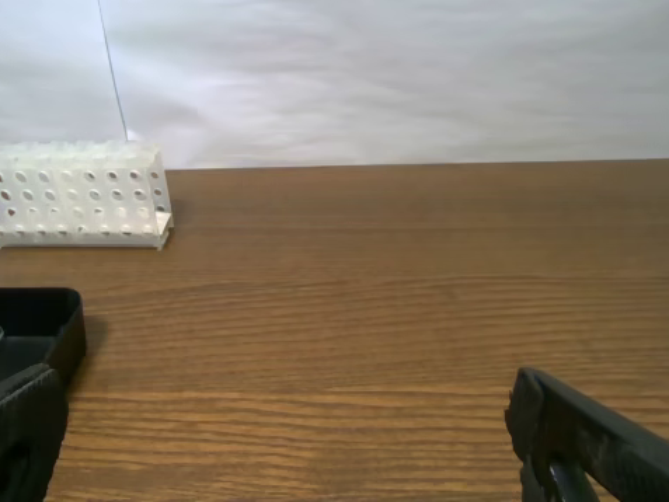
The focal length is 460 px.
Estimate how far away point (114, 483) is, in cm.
25.7
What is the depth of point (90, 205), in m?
0.45
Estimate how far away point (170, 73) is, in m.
0.56
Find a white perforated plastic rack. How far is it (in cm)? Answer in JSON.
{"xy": [65, 194], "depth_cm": 44.2}
